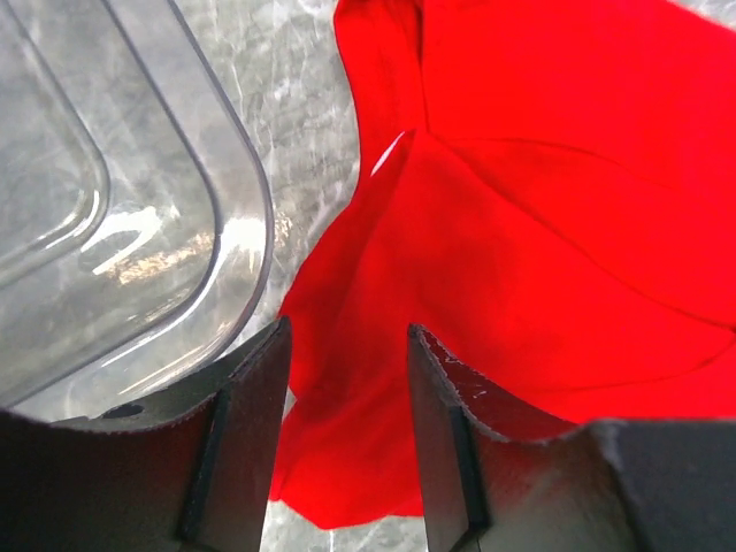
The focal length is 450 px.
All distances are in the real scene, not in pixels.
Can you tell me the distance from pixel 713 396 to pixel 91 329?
281mm

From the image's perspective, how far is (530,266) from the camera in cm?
19.2

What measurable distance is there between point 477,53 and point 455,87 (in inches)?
0.62

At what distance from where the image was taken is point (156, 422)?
0.065 m

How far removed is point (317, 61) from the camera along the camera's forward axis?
188 millimetres

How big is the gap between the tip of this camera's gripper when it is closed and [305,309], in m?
0.043

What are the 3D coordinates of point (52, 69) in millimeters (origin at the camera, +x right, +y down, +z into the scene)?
(-126, -84, 179)

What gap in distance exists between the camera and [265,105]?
0.188 meters

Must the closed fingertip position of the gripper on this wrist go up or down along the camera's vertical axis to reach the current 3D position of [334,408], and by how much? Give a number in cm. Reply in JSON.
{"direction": "down", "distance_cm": 3.5}

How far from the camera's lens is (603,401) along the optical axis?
0.662 ft

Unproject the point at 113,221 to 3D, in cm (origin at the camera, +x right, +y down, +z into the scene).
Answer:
(-10.6, -2.4, 18.7)

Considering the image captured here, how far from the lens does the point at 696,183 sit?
196mm

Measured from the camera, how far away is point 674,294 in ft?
0.658

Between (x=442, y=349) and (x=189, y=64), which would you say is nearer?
(x=442, y=349)

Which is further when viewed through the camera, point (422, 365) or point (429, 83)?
point (429, 83)

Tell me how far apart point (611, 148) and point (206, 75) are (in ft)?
0.570

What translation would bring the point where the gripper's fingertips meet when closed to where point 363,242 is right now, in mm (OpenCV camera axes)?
(5, -33, 33)

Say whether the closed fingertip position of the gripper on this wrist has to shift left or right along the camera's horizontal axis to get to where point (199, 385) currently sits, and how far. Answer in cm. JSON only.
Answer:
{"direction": "left", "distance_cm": 2.7}

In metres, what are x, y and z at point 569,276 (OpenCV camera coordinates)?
(0.089, -0.001, 0.195)

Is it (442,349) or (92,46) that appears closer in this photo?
(442,349)

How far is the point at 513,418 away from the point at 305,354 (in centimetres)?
12.4

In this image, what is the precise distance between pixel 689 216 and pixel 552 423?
178mm

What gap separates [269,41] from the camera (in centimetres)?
18.6

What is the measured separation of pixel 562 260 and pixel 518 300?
26mm

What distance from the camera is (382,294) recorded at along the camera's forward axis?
18.4 cm
